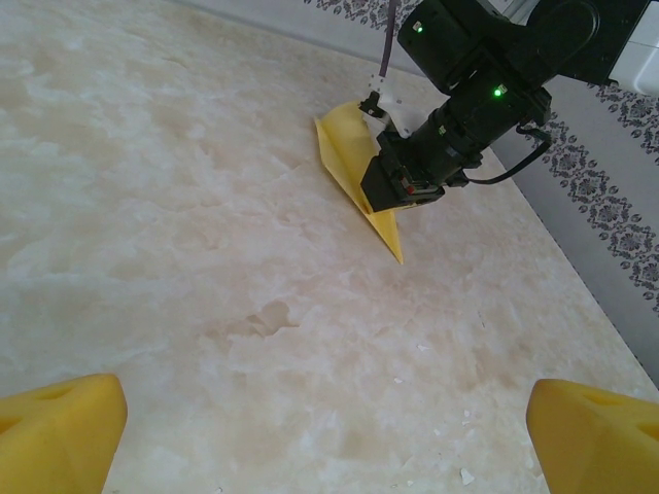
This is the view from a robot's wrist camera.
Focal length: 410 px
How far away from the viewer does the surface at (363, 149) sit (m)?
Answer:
About 0.462 meters.
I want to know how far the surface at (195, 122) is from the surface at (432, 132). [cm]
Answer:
About 23.3 centimeters.
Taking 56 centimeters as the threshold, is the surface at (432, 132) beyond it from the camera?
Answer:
No.
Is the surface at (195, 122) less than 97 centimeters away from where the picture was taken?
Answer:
Yes.
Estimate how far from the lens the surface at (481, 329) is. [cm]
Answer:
About 46.5 centimeters.
